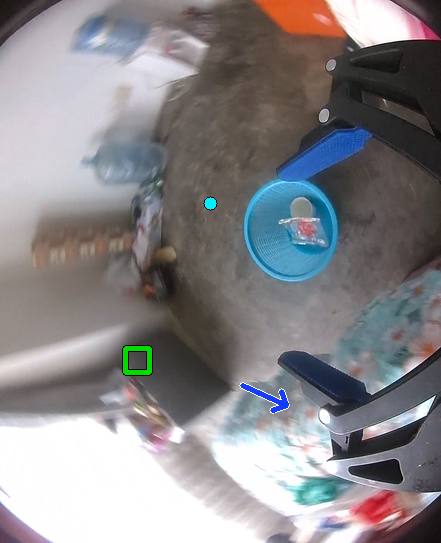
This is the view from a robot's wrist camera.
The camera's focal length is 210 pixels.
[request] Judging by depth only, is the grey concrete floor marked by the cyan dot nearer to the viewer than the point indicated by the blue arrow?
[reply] Nope
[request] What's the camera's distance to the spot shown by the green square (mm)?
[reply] 1059
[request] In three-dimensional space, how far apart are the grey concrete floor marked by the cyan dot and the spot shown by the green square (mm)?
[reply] 956
